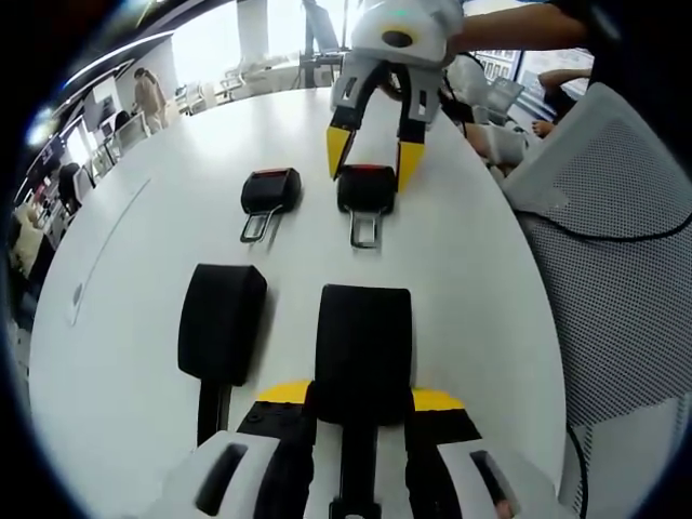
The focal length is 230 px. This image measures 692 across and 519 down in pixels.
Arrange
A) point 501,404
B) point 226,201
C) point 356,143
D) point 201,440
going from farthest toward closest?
1. point 356,143
2. point 226,201
3. point 501,404
4. point 201,440

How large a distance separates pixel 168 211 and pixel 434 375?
0.322 meters

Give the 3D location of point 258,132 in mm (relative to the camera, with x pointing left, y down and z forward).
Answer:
(160, -237, 301)

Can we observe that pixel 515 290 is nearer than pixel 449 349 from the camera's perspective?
No

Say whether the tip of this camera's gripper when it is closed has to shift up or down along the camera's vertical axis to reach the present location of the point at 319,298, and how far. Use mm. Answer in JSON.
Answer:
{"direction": "up", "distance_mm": 43}

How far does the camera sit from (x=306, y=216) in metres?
0.192

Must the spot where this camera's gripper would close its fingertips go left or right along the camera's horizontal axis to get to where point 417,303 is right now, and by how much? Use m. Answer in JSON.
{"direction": "right", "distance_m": 0.040}

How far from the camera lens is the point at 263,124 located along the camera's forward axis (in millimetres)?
319

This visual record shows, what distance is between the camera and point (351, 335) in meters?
0.105

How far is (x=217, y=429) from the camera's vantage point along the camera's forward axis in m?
0.096

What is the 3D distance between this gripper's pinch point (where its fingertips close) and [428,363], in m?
0.046

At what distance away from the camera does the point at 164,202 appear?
0.213 m

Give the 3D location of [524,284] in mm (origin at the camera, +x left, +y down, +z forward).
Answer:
(-151, 8, 164)

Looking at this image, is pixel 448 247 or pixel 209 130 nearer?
pixel 448 247

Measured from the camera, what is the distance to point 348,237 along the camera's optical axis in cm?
18.1

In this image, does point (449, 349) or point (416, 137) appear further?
point (416, 137)

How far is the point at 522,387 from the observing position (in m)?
0.119

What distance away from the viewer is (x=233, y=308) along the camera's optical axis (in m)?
0.115

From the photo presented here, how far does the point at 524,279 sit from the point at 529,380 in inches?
3.57

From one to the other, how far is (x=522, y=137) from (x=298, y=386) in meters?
1.121

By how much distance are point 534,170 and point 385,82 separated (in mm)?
195

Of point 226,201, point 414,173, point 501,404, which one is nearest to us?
point 501,404

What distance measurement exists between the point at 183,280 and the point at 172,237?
68 mm

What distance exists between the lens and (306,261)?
16.8 centimetres

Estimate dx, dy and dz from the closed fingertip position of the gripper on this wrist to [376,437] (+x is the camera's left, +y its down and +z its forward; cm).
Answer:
(-0.8, 2.9, -1.4)

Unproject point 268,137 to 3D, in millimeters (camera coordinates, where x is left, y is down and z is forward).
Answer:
(133, -211, 286)

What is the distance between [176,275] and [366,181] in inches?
7.34
